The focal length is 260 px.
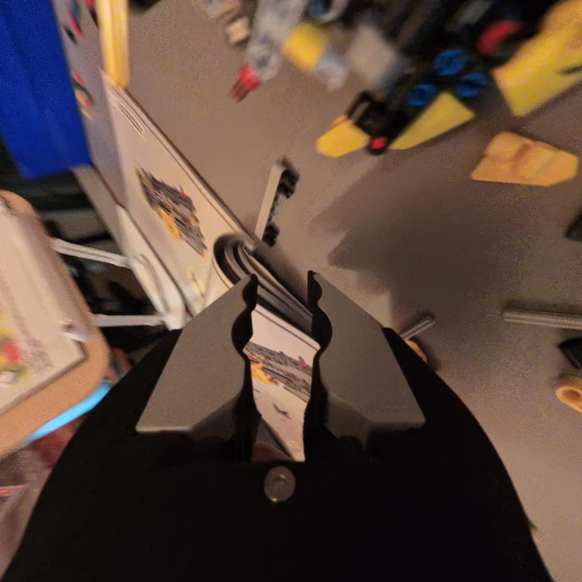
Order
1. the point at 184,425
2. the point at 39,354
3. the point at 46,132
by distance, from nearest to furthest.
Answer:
the point at 184,425
the point at 39,354
the point at 46,132

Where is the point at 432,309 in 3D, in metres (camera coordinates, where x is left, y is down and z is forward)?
(-0.066, 0.009, 0.124)

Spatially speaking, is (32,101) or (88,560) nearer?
(88,560)

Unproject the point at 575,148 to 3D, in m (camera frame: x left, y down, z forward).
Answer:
(-0.079, -0.040, 0.077)

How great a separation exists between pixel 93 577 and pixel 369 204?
0.139 m

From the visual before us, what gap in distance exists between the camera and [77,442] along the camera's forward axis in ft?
0.189

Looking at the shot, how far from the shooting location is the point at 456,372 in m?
0.127

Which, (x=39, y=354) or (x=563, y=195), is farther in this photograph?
(x=39, y=354)

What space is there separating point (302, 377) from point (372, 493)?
16.9cm

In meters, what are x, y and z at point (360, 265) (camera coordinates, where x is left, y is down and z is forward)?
(-0.037, -0.013, 0.143)

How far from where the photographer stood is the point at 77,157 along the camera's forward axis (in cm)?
46.4

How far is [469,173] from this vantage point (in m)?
0.096

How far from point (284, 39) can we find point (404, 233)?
83 millimetres

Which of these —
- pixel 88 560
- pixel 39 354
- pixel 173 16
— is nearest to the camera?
pixel 88 560

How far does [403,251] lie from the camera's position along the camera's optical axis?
0.123 meters

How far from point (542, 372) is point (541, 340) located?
0.045 feet

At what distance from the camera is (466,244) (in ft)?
0.342

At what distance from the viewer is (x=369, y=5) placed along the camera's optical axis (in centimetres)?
6.5

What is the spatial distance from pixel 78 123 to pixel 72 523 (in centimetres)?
58.0

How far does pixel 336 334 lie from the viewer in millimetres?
92

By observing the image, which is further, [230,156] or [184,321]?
[184,321]

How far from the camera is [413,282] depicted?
126mm
